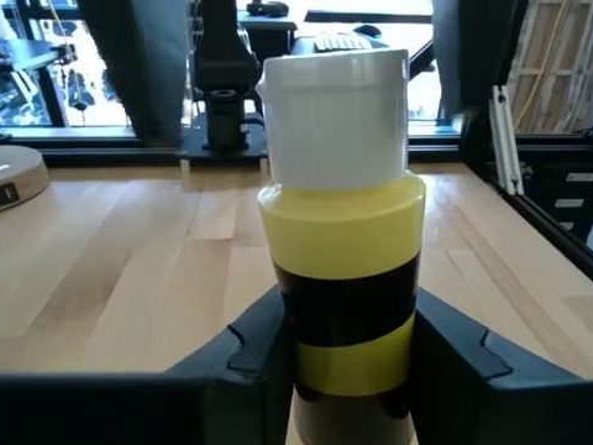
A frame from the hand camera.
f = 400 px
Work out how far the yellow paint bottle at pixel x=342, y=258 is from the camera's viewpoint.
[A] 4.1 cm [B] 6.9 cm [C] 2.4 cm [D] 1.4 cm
B
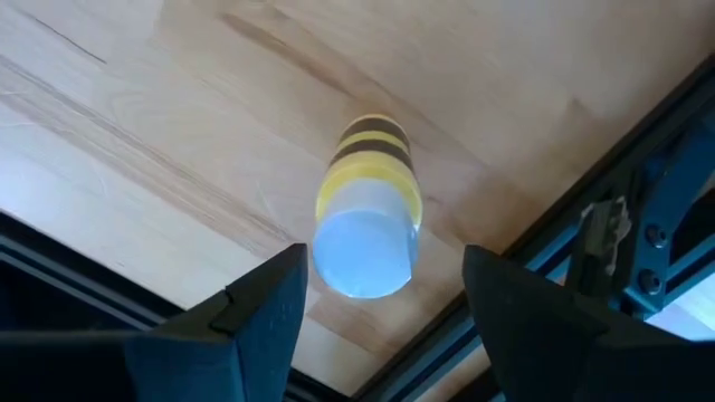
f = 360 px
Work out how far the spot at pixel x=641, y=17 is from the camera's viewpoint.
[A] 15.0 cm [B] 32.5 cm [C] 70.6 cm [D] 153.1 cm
A
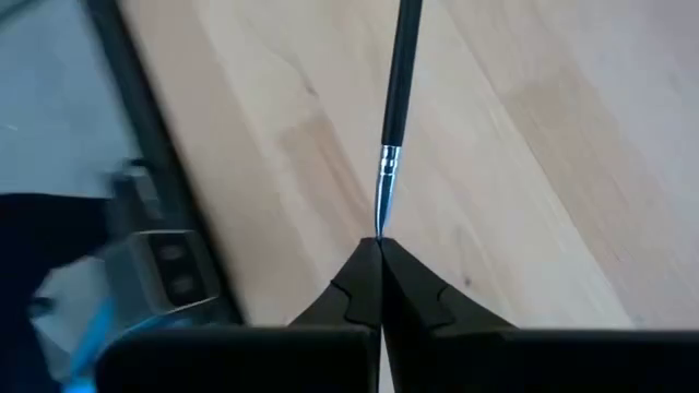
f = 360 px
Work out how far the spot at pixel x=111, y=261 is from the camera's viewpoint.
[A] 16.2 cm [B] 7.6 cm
A
